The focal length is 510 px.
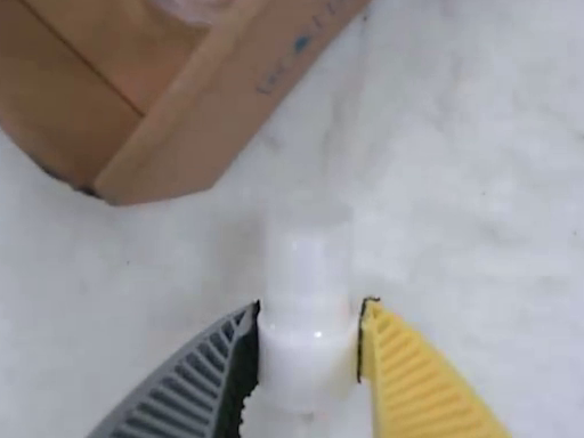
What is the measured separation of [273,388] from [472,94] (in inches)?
3.59

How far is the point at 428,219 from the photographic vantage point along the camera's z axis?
5.56 inches

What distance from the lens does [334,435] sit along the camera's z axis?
151 mm

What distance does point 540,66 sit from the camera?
13.2cm

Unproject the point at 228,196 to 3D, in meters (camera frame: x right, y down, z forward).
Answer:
(-0.019, -0.007, 0.155)

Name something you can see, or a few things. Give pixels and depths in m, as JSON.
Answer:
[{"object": "cardboard box", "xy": [209, 114], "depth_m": 0.106}]

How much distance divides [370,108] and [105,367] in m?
0.117

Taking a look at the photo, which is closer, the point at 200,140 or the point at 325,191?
the point at 200,140

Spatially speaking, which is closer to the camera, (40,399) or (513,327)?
(513,327)

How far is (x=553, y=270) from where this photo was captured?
134mm

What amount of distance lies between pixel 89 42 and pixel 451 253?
123 mm

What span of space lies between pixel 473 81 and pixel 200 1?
0.079m

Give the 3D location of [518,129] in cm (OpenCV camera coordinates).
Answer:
(5.9, -2.3, 13.4)

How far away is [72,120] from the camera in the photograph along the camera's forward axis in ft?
0.406

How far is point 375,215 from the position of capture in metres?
0.145

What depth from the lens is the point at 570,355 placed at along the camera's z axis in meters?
0.134

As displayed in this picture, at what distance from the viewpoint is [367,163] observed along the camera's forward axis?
0.474 ft
